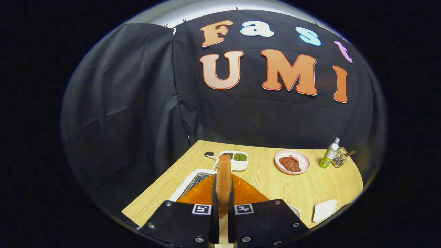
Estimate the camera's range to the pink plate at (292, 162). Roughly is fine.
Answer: 18 inches.
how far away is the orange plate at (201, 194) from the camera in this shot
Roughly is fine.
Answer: 3 inches.
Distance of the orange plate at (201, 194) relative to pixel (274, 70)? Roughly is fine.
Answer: 28 inches.
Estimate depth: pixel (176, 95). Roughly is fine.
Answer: 33 inches.
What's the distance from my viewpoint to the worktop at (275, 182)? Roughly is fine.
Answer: 15 inches.
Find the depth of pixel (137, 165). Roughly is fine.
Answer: 24 inches.
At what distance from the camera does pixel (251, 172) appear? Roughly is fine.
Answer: 19 inches.
